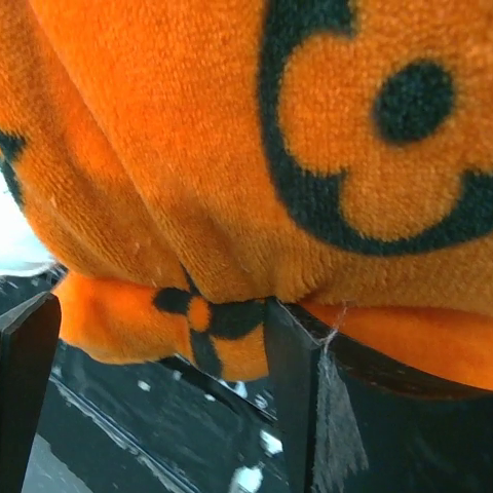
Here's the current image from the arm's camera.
<question>Is the orange plush at pixel [340, 156] less than 33 mm away from the gripper tips or not? (yes/no)</question>
<answer>No.</answer>
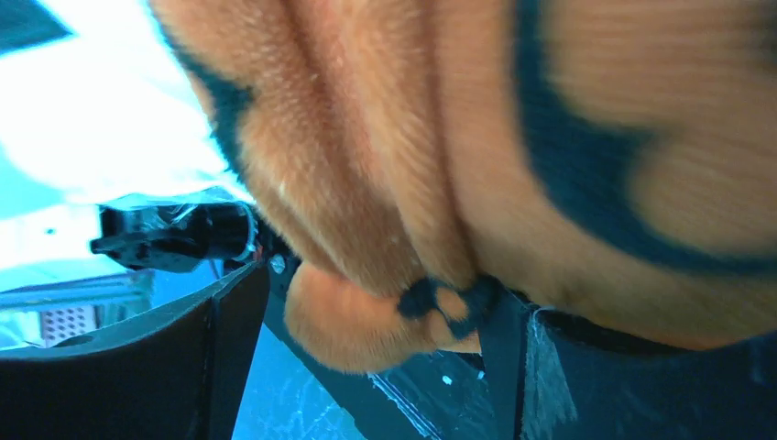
<question>Is the orange plush at pixel [481, 146] less than 150 mm away from the gripper tips or not? (yes/no)</question>
<answer>Yes.</answer>
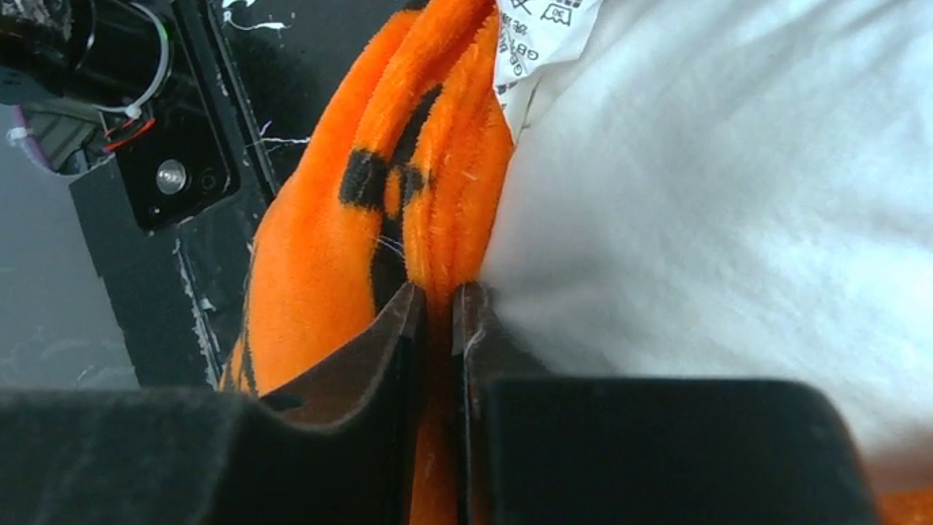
<question>Is the orange plush at pixel [377, 221] less than 10 mm away from the gripper tips or not? (yes/no)</question>
<answer>No.</answer>
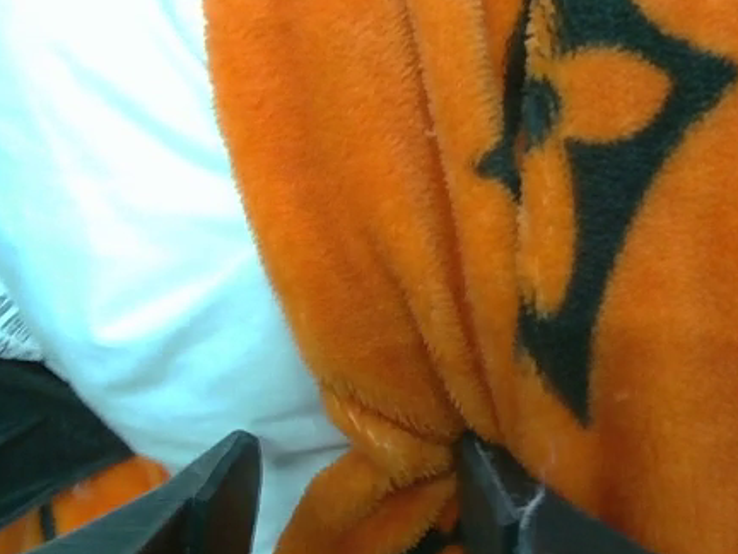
<question>Is the white pillow at pixel [60, 38] less than 40 mm away from the gripper tips or not? (yes/no)</question>
<answer>No.</answer>
